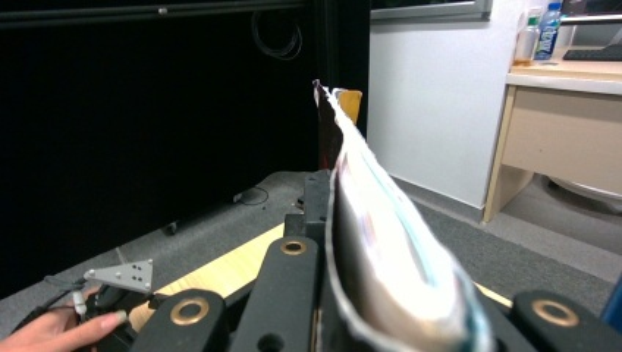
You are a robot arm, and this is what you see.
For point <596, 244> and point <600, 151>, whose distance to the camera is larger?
point <596, 244>
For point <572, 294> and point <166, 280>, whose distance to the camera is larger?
point <166, 280>
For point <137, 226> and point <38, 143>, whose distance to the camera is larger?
point <137, 226>
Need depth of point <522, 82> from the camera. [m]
1.21 metres
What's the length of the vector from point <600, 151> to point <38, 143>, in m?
1.94 metres
